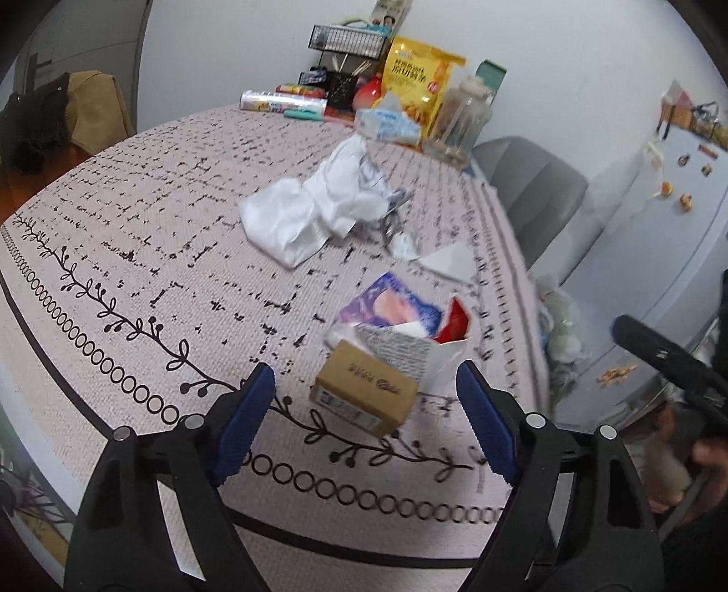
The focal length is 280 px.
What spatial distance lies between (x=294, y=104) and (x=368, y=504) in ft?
2.23

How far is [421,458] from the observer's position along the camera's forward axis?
0.437 feet

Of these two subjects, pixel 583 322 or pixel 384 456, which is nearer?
pixel 384 456

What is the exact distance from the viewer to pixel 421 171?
18.33 inches

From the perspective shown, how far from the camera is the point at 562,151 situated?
2.578 feet

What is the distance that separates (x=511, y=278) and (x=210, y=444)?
0.33m

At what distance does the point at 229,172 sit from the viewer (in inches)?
11.10

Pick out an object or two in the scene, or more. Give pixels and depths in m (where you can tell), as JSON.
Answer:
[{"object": "torn wrapper", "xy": [401, 319]}, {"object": "small brown box", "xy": [364, 395], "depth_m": 0.117}, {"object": "counter", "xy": [137, 255], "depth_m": 0.165}]

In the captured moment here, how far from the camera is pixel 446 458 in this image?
0.448 ft

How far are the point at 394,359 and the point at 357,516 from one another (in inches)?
3.42

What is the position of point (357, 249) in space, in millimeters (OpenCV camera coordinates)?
(-5, -37, 244)

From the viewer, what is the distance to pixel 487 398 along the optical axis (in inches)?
3.28

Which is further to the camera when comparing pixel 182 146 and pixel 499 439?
pixel 182 146

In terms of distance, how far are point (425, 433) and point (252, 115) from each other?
62.9cm

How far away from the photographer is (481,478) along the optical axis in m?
0.13

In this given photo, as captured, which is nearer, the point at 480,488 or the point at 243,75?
the point at 480,488

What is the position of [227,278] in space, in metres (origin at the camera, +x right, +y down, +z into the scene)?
(-0.095, -0.009, 0.180)

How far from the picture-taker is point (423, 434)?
0.473 feet
